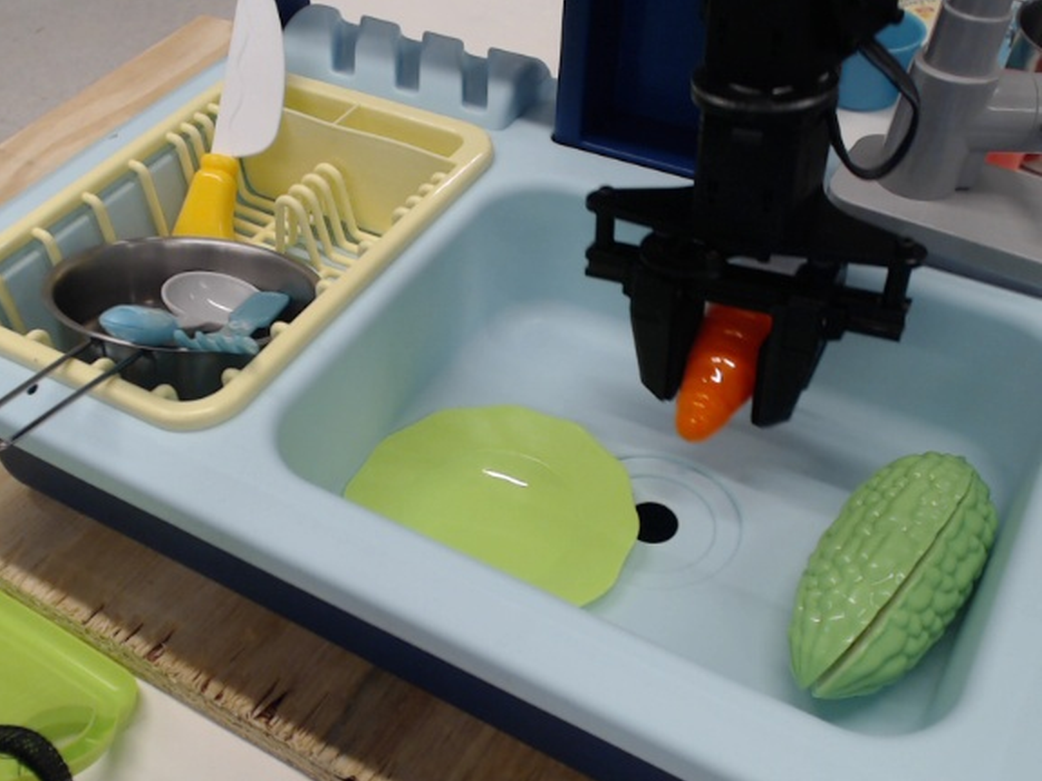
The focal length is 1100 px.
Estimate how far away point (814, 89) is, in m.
0.295
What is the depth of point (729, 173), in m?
0.315
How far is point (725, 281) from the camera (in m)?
0.343
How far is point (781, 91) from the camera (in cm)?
29.2
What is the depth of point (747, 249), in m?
0.324
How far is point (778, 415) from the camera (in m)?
0.353
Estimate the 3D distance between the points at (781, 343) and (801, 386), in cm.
1.7
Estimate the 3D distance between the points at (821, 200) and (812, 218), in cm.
1.2
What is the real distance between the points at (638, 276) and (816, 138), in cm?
6.5
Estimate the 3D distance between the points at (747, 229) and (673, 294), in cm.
3.3
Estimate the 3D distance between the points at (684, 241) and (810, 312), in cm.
5.0
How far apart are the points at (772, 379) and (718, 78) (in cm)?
9.5
